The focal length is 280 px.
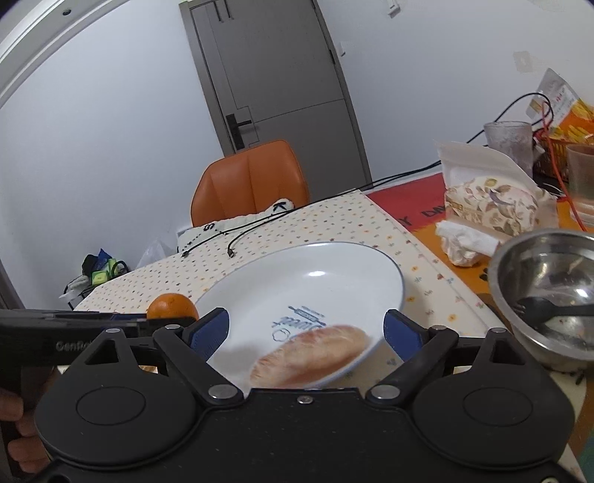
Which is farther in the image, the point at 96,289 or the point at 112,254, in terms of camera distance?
the point at 112,254

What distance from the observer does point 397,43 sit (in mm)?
870

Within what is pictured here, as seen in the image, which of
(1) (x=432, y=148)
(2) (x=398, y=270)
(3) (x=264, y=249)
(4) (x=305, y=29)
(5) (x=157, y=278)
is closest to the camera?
(2) (x=398, y=270)

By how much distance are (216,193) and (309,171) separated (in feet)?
2.953

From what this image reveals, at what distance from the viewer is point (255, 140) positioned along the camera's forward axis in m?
1.648

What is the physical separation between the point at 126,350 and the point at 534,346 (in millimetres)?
195

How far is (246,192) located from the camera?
100.2 cm

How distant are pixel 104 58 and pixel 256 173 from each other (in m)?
1.652

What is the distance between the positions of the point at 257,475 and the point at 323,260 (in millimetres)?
275

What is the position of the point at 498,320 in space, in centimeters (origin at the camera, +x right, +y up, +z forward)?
(15.1, -5.9, 17.3)

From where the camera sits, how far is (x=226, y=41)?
136.7cm

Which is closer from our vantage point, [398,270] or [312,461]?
[312,461]

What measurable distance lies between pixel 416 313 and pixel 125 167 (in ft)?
6.496

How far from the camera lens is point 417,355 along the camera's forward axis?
0.238 ft

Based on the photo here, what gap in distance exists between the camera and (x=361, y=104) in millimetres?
1514

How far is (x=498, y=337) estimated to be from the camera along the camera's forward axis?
73 mm

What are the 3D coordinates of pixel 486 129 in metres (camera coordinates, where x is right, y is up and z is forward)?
(0.259, 0.166, 0.310)

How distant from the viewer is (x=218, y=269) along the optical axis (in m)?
0.438

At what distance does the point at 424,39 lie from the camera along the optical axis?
0.709 meters

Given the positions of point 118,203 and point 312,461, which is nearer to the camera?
point 312,461

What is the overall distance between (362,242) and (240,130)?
1506 millimetres

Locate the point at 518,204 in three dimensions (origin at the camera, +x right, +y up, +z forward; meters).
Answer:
(0.220, 0.043, 0.223)

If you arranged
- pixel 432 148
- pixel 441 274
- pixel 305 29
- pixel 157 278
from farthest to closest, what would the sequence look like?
pixel 305 29, pixel 432 148, pixel 157 278, pixel 441 274
